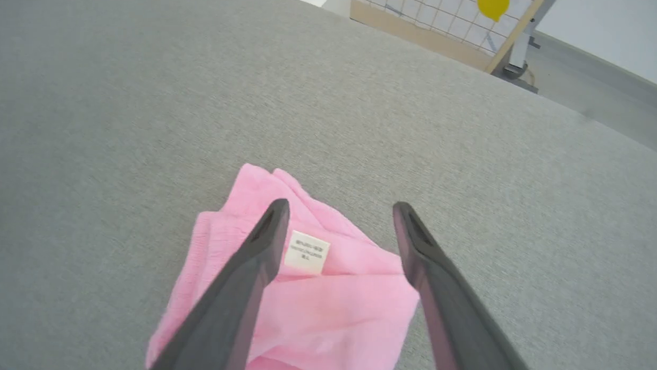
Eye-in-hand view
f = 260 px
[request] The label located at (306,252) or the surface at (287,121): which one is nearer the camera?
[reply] label located at (306,252)
